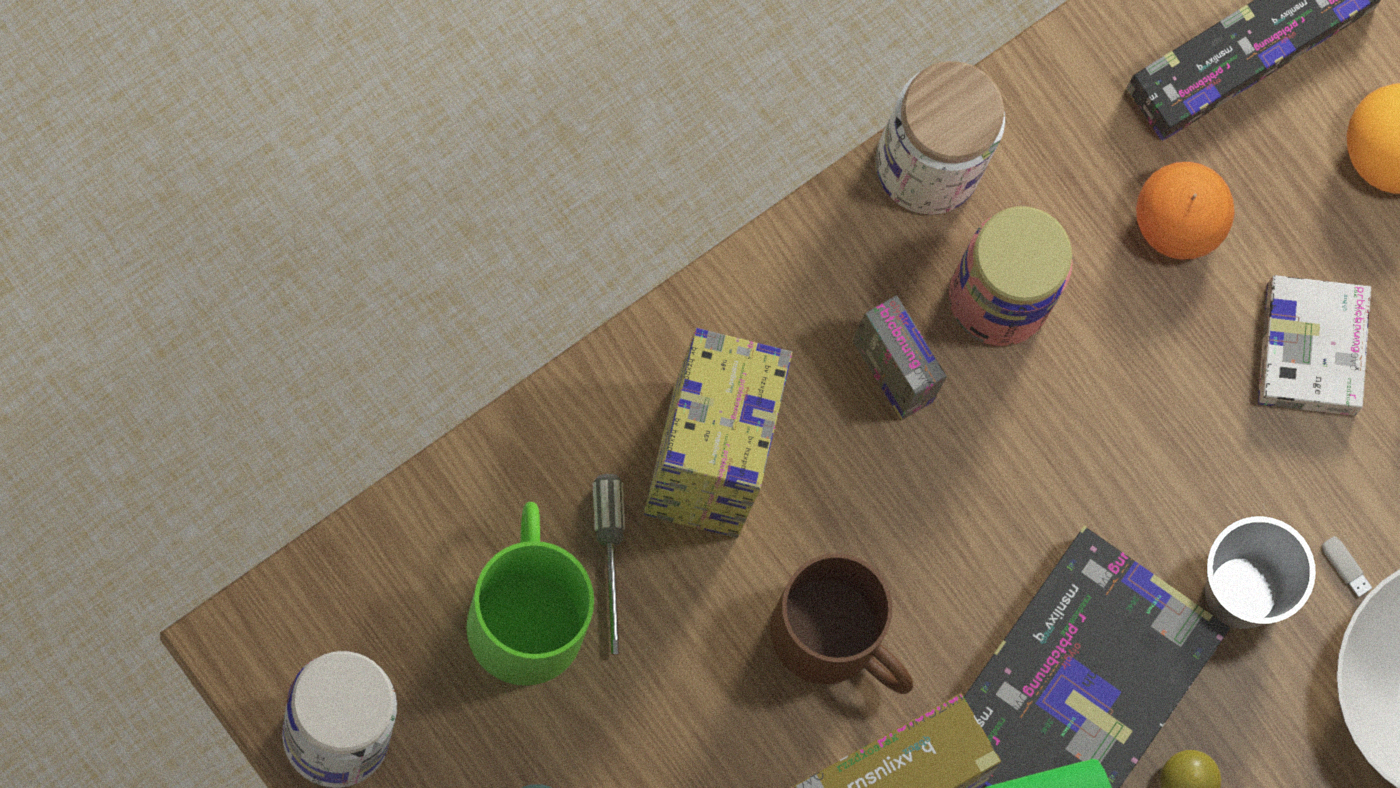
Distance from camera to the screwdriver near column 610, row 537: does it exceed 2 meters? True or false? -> True
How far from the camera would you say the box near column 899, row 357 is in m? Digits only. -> 4.41
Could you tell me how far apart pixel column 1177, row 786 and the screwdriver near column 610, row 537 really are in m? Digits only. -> 0.43
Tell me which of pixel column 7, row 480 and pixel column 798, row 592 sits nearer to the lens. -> pixel column 798, row 592
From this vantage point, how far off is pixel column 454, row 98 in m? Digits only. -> 5.41
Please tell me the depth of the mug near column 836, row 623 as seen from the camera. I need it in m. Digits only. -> 4.44
